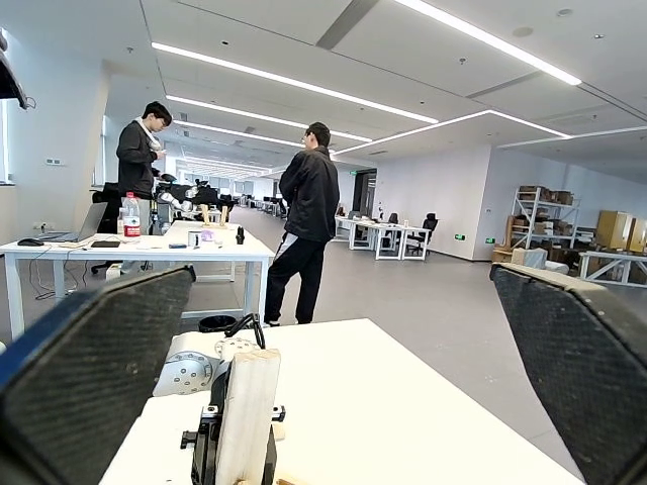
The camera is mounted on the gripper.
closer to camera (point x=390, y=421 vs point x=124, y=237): point x=390, y=421
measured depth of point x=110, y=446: 6 centimeters
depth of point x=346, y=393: 63 centimeters
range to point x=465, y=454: 50 centimeters
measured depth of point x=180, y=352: 37 centimeters
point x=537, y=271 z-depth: 8 centimeters
